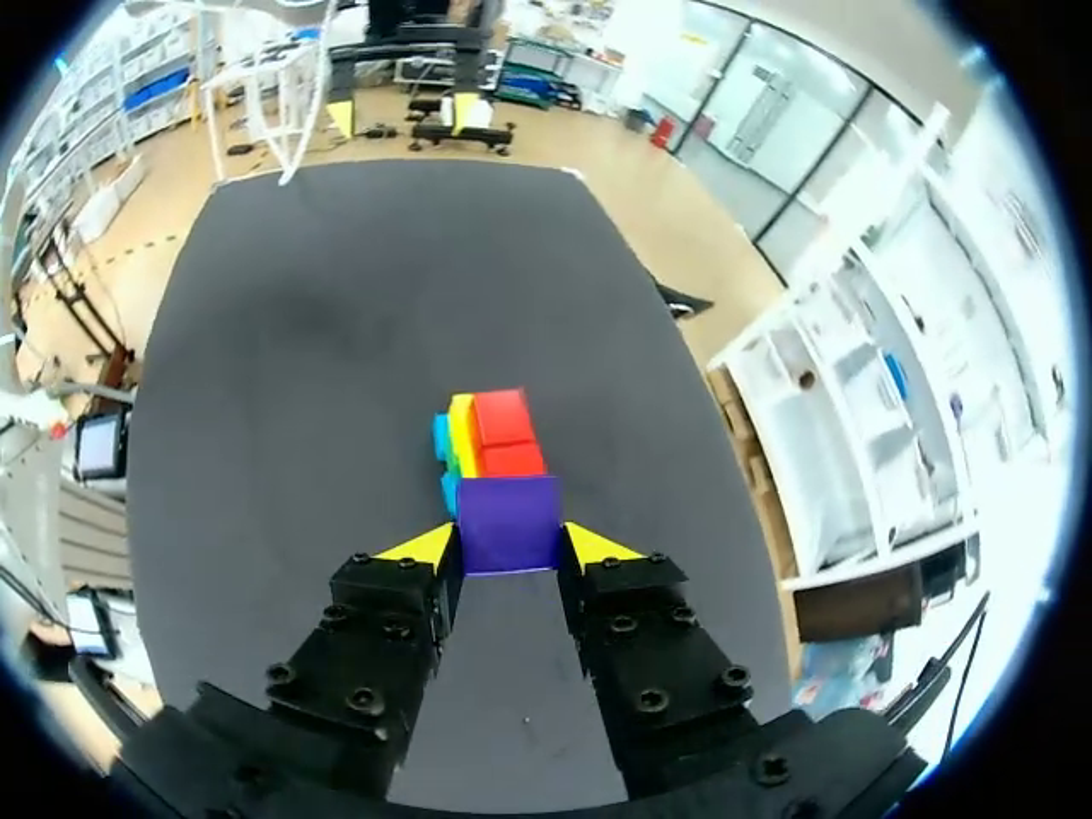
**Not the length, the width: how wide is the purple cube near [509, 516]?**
1.3 inches

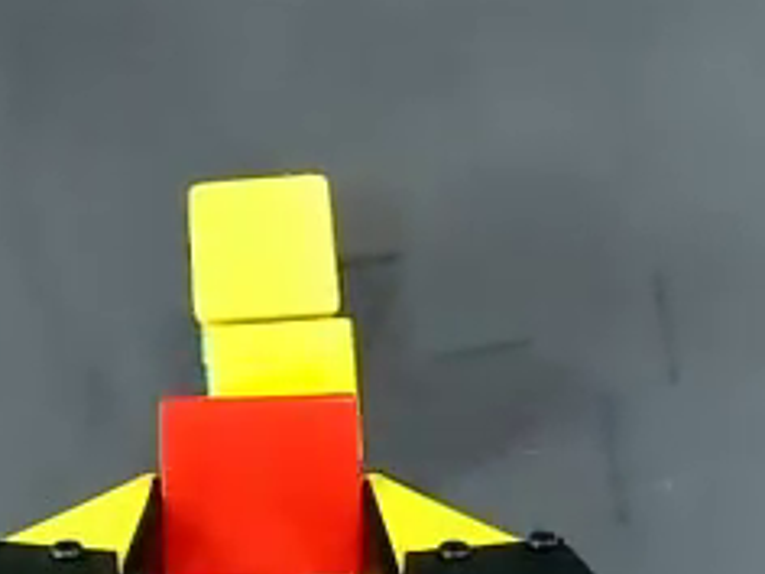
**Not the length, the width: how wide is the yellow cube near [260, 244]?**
1.2 inches

